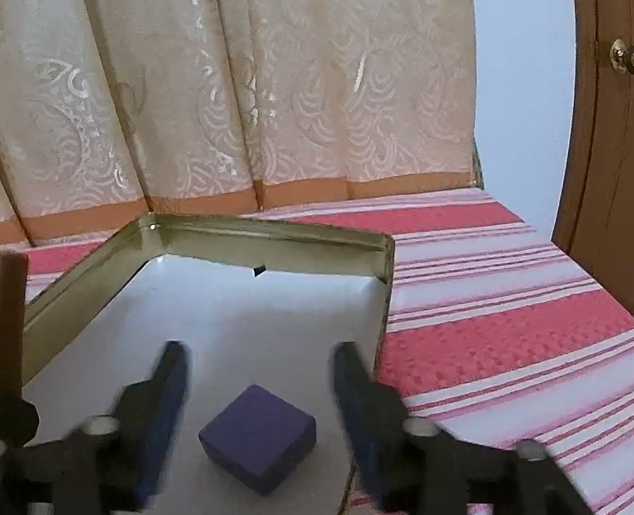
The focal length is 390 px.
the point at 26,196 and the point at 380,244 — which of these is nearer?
the point at 380,244

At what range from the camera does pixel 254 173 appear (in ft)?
1.24

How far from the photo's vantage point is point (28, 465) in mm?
57

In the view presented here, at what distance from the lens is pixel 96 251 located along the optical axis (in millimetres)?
239

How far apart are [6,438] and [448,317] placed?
26.0 cm

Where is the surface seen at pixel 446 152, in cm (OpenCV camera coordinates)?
(15.0, -11.6, 41.4)

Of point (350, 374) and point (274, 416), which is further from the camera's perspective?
point (274, 416)

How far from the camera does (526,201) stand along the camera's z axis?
1.821ft

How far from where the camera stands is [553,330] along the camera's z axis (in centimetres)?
23.7

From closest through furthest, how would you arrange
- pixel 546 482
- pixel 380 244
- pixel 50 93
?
1. pixel 546 482
2. pixel 380 244
3. pixel 50 93

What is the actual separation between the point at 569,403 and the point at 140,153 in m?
0.41

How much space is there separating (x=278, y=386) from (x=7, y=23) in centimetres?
38.6

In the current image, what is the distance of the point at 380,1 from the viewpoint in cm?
29.9

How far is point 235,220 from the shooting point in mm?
282

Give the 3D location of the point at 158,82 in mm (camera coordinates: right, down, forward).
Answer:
(-140, -161, 309)

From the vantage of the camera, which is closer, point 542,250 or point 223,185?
point 542,250

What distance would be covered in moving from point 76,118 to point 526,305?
1.366ft

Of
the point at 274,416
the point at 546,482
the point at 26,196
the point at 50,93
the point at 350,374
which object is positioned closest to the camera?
the point at 546,482

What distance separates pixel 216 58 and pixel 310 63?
82 mm

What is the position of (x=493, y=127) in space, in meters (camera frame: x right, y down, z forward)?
(0.251, -0.177, 0.482)

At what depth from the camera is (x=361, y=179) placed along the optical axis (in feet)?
1.36

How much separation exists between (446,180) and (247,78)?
253 millimetres

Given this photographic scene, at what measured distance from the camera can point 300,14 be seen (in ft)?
0.94
